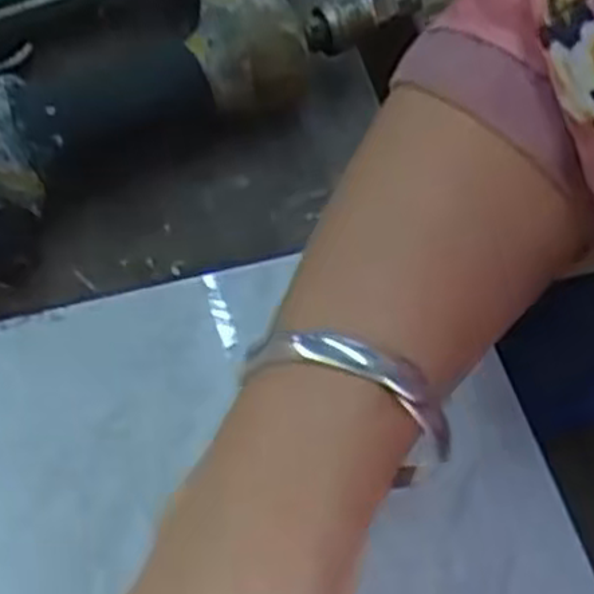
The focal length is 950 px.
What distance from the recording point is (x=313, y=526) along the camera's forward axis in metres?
0.223

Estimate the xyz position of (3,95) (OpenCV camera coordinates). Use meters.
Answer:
(-0.122, -0.083, 0.392)

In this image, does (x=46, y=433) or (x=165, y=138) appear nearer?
(x=46, y=433)

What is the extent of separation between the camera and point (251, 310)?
0.376 metres

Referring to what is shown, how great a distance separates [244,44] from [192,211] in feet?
0.237

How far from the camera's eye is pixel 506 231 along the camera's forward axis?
26.4 cm

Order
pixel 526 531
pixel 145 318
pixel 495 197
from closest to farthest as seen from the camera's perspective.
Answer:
pixel 495 197 < pixel 526 531 < pixel 145 318

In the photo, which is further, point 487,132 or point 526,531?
point 526,531

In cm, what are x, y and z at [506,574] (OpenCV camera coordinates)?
(7.2, 9.6, 32.6)

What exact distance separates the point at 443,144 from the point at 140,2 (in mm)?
234

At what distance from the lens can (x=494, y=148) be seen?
0.263 m

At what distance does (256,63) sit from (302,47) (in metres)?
0.022

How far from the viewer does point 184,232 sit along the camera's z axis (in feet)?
1.348

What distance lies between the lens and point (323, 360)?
240 millimetres

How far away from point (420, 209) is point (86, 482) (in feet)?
0.543

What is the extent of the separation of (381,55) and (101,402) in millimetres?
209

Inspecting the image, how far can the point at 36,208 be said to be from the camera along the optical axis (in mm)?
372

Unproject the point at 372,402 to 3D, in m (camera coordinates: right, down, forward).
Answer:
(0.019, 0.026, 0.236)

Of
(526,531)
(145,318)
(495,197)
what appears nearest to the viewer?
(495,197)

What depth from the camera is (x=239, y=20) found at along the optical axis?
0.405 m

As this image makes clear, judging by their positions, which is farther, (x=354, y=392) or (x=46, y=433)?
(x=46, y=433)

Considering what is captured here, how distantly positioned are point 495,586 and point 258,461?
131mm

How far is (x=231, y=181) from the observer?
16.51 inches
